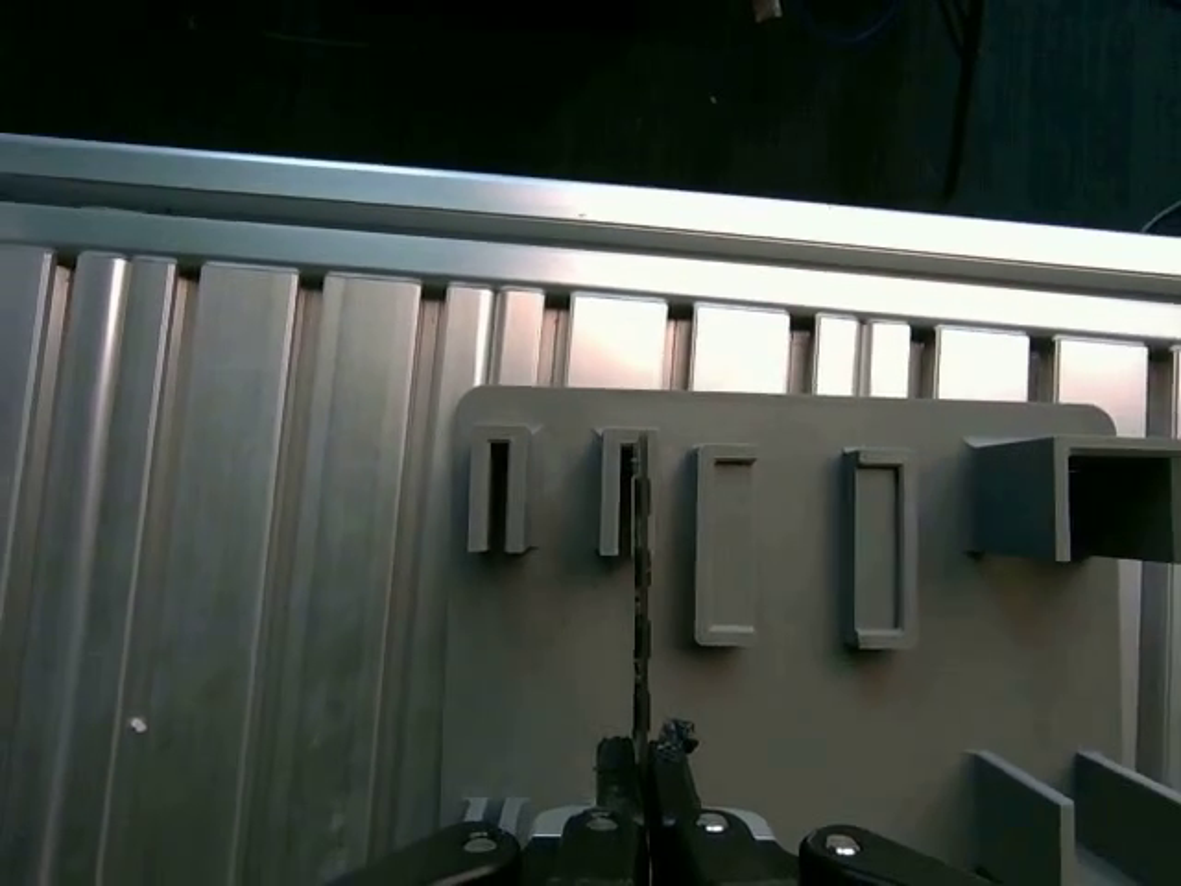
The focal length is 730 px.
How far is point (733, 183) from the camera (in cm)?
104.2
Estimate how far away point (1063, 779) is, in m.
0.220
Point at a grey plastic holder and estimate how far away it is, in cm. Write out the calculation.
Location: (879, 608)
Edge pixels: (880, 449), (880, 648)
Size in the image = 648 − 449 = 199 px
True size ≈ 5.8 cm
Depth = focal length × true size ÷ size in the image = 730 × 5.8 ÷ 199 = 21.3 cm
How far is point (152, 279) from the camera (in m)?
0.229
